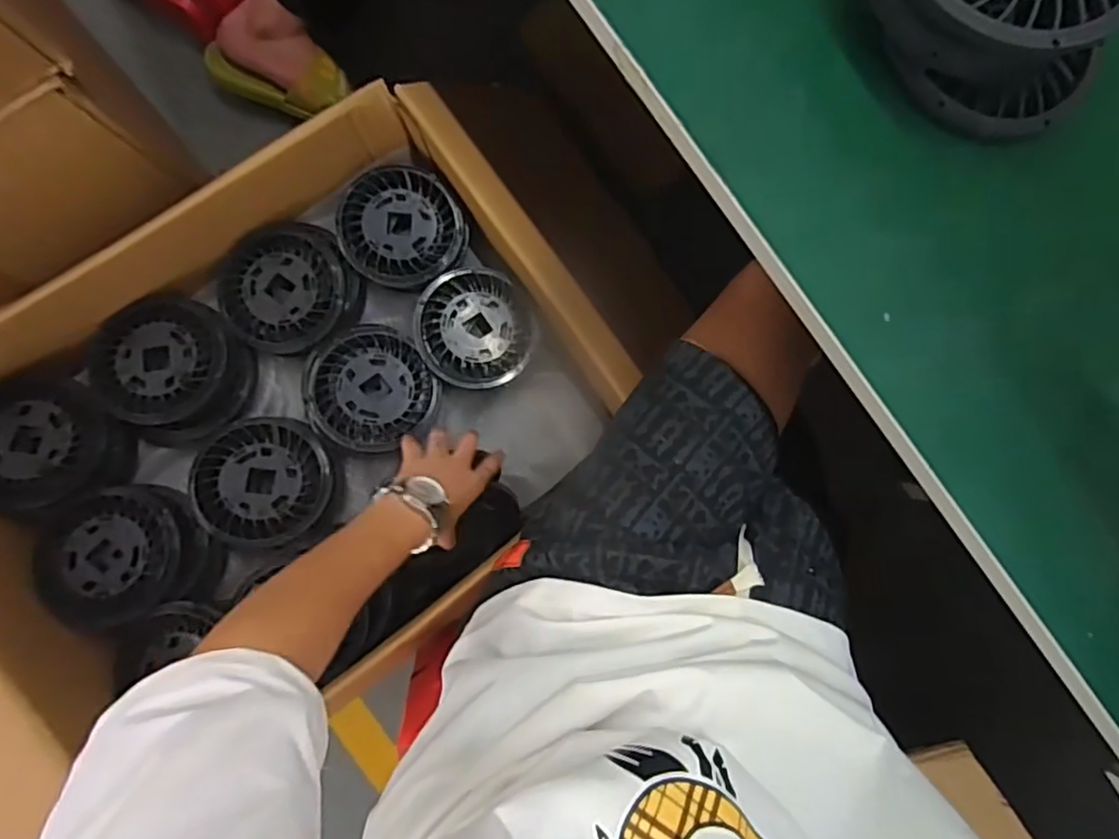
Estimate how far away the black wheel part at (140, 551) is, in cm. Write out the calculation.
Edge pixels: (32, 560), (226, 560)
Physical size ≈ 19.9 cm
Apparent size = 226 - 32 = 194 px
Focal length ≈ 620 px
Depth = focal length * physical size / apparent size = 620 * 19.9 / 194 = 63.6 cm
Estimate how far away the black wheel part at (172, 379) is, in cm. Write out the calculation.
Edge pixels: (117, 314), (223, 427)
Physical size ≈ 16.7 cm
Apparent size = sqrt((223 - 117)^2 + (427 - 314)^2) = 155 px
Depth = focal length * physical size / apparent size = 620 * 16.7 / 155 = 66.8 cm
